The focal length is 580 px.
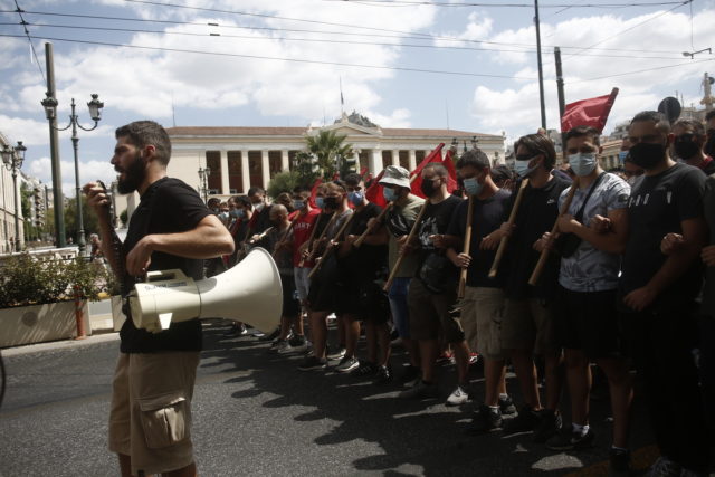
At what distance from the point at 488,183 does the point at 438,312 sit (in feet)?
3.92

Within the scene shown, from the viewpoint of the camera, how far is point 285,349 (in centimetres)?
761

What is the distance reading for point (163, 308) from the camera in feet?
7.67

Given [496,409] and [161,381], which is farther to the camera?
[496,409]

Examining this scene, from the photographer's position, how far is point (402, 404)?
4.94 m

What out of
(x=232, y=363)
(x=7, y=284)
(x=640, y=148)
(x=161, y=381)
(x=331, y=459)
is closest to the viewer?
(x=161, y=381)

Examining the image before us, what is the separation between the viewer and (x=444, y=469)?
11.5ft

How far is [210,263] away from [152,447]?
7559 mm

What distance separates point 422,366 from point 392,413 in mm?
609

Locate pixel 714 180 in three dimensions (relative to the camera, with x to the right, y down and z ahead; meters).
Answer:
(1.77, -0.29, 2.89)

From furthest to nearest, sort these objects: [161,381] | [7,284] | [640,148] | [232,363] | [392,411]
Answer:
[7,284] → [232,363] → [392,411] → [640,148] → [161,381]

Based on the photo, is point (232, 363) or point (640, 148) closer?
point (640, 148)

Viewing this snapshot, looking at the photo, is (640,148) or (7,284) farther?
(7,284)

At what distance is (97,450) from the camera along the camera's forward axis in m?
4.23

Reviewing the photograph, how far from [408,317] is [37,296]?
6374 millimetres

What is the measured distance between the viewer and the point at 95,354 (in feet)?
26.0

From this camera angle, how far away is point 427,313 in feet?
16.7

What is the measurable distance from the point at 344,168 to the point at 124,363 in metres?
54.2

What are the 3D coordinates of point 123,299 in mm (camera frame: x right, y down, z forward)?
(-1092, 287, 2715)

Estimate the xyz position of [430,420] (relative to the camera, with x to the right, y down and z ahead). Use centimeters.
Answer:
(56, 140, 447)

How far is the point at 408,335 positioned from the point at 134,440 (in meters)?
3.30

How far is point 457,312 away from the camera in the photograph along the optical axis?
494 cm

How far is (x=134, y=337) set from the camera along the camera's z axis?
262cm
